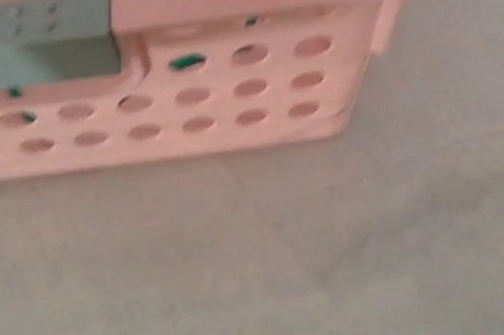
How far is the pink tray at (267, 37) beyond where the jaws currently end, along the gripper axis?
Roughly 54mm
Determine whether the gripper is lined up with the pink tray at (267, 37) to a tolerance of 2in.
Yes
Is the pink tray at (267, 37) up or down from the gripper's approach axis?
Up
